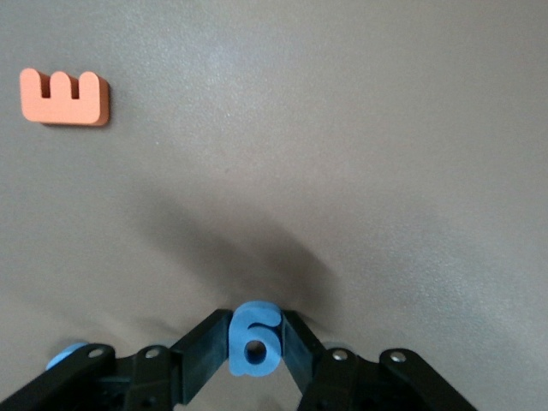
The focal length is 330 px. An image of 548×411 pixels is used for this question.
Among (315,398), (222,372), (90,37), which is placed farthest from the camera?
(222,372)

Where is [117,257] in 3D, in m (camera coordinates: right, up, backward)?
(-0.071, -0.022, -0.148)

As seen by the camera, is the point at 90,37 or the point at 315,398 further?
the point at 90,37

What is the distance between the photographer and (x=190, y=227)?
0.146m

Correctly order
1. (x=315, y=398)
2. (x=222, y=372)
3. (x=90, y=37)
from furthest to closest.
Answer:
(x=222, y=372)
(x=90, y=37)
(x=315, y=398)

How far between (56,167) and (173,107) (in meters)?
0.057

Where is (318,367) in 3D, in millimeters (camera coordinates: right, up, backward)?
(13, -49, -102)

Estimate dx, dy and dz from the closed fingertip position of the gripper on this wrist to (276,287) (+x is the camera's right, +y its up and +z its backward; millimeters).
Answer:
(10, 27, 14)

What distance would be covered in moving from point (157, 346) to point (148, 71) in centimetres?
10.8

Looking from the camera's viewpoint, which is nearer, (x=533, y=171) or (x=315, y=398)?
(x=315, y=398)

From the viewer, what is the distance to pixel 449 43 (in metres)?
0.136

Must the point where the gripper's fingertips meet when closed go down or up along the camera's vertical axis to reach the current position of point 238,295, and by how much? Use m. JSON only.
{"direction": "up", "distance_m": 0.023}

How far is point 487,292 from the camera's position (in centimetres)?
15.1

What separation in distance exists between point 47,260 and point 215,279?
0.249 feet

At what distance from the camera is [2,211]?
0.144m

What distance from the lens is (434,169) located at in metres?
0.143

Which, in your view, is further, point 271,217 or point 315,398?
point 271,217

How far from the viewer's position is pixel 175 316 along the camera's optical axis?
5.97 inches

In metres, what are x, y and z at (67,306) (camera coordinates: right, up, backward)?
(-0.096, -0.044, -0.151)

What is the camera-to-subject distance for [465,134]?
141mm

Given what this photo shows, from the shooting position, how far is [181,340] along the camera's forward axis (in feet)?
0.407

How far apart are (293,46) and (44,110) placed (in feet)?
0.341

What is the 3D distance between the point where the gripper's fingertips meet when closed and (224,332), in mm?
23

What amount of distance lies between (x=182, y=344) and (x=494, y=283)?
13.8cm

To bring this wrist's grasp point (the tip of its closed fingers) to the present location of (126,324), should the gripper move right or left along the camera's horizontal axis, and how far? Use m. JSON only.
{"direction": "left", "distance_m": 0.059}

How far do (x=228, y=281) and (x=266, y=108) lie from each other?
7.8 cm

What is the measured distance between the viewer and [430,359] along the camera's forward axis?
15.6cm
